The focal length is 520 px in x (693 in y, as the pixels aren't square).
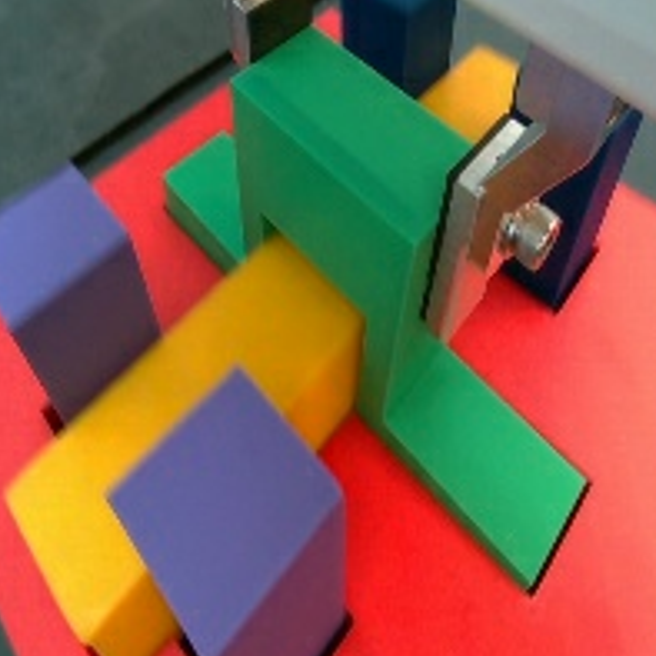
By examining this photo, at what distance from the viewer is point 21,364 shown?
171 millimetres

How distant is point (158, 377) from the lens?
0.135 m

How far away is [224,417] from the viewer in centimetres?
9.6

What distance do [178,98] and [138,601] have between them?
0.279 meters

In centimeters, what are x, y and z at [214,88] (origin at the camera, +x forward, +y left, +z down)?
(34.2, 7.5, -11.9)

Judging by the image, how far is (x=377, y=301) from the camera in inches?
5.06

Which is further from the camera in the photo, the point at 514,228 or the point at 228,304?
the point at 228,304

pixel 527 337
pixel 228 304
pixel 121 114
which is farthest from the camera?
pixel 121 114

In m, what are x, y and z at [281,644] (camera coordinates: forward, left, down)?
(0.097, 0.009, 0.044)

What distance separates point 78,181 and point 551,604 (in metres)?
0.144

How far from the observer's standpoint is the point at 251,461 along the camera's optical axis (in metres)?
0.092

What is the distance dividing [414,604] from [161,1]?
31.1 cm

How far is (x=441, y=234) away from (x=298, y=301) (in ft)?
0.152

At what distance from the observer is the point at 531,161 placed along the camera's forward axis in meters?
0.099

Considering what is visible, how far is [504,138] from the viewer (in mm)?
110

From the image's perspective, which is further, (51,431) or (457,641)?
(51,431)

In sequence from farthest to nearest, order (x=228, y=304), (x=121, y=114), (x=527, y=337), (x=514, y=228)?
1. (x=121, y=114)
2. (x=527, y=337)
3. (x=228, y=304)
4. (x=514, y=228)

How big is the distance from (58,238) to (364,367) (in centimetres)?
8.1

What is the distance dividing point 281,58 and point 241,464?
0.087 meters

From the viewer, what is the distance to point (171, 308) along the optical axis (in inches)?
7.14

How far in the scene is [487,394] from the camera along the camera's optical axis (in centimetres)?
15.8

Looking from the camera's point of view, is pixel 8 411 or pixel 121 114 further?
pixel 121 114

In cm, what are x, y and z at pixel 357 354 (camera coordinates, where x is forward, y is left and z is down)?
(14.6, -0.8, 0.5)
